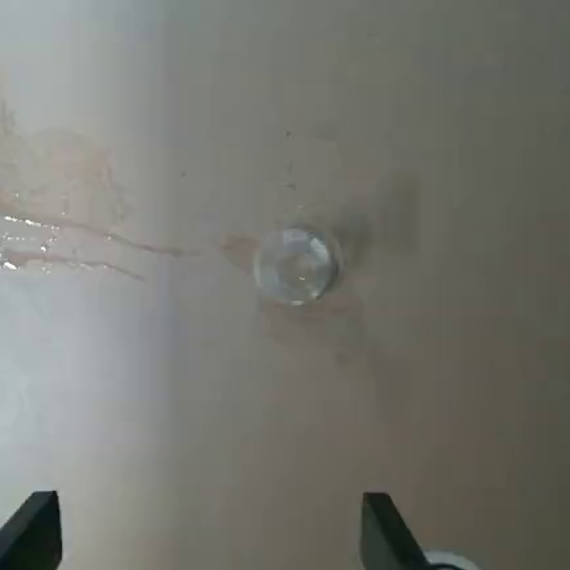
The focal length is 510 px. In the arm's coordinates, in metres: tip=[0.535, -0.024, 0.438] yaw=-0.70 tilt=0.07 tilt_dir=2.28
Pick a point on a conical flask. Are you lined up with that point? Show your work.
Conical flask: pixel (296, 263)
Going straight down, the gripper lands at: (263, 326)
Gap right in the image: about 0.036 m
Gap up in the image: about 0.072 m
Image right, in the arm's axes = (cos(yaw), sin(yaw)) = (cos(-0.70), sin(-0.70)) = (0.765, -0.644)
Image up, in the arm's axes = (-sin(yaw), cos(yaw)) = (0.644, 0.765)
Move = gap right * image right + gap up * image up = 0.036 * (0.765, -0.644) + 0.072 * (0.644, 0.765) = (0.074, 0.032) m
Target = tip + move = (0.535, -0.024) + (0.074, 0.032) = (0.609, 0.008) m
Distance to move = sqrt(0.074^2 + 0.032^2) = 0.081 m
Lined up (within 0.02 m)? 0.081 >= 0.02, so no
